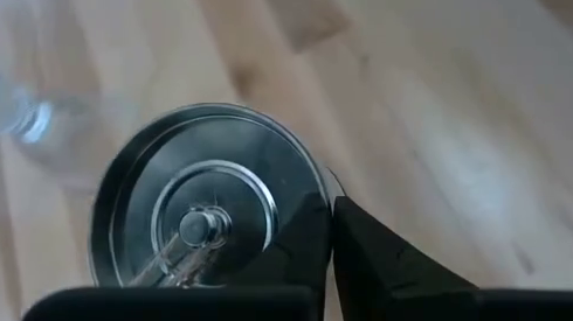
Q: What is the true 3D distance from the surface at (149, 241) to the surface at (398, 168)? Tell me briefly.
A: I'd say 129 mm.
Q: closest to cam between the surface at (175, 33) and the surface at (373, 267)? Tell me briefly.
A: It's the surface at (373, 267).
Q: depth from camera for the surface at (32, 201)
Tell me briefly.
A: The camera is 262 mm from the surface at (32, 201).
